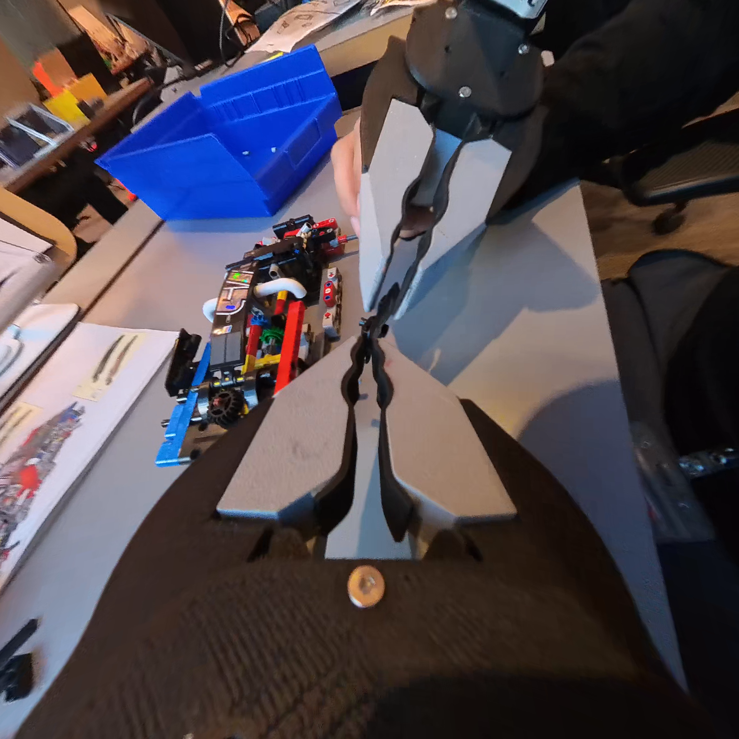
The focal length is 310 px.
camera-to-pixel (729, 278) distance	237mm
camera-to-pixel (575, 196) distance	249mm
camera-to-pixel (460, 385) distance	193mm
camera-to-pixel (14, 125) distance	1331mm
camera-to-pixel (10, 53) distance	1290mm
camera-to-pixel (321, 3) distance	517mm
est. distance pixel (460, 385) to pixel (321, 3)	713mm
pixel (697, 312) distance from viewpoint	239mm
